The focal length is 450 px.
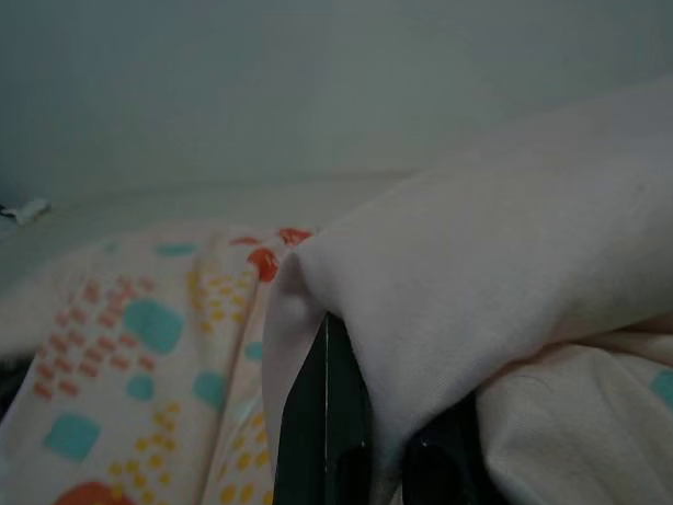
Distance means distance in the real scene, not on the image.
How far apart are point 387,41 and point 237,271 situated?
1.750ft

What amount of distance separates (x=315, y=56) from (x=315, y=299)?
0.82 m

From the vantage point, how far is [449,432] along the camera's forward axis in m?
0.06

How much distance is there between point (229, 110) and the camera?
0.87m

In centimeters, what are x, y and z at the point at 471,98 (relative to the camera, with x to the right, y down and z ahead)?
(25.7, -29.4, 84.5)

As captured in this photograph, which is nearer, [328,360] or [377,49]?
[328,360]

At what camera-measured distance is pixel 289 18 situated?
806mm

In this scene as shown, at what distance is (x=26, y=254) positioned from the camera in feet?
2.51

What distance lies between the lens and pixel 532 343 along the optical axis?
0.07 meters

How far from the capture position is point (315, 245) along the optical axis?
9.9 centimetres

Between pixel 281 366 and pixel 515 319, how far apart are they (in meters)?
0.07

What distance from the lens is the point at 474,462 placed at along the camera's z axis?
0.06 meters

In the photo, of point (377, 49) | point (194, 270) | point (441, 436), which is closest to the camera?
point (441, 436)

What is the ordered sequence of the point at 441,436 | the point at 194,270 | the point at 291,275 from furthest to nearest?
the point at 194,270, the point at 291,275, the point at 441,436

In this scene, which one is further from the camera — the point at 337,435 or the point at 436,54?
the point at 436,54

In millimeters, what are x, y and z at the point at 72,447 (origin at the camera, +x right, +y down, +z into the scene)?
(-214, 158, 360)

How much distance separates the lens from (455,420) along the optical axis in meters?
0.07

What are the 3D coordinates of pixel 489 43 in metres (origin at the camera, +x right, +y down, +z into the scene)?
(0.281, -0.385, 0.817)

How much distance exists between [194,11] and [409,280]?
2.943ft

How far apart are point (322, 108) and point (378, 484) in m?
0.85

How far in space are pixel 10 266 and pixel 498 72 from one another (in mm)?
920

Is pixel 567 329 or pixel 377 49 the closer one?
pixel 567 329

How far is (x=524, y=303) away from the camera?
0.221 feet
